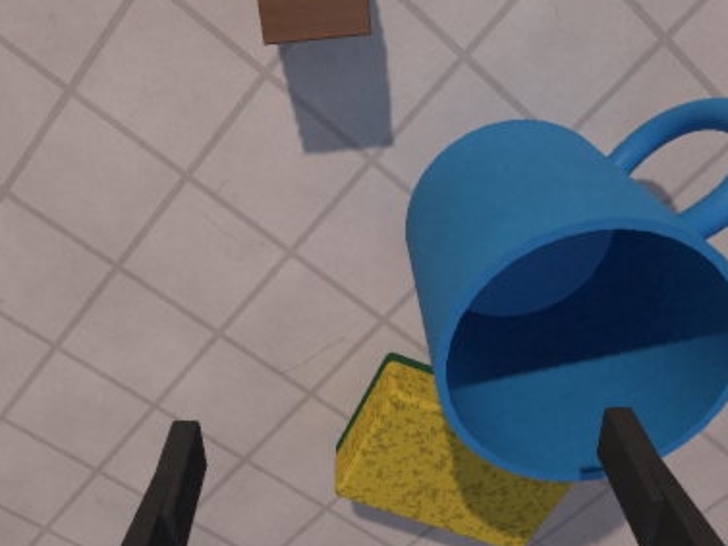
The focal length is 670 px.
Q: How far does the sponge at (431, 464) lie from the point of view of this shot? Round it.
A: ~11 in.
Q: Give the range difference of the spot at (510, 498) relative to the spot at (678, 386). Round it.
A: ~3 in.
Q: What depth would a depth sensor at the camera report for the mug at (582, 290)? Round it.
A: ~11 in.
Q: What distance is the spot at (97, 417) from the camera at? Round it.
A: ~12 in.
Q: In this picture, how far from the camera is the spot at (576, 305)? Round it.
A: ~11 in.
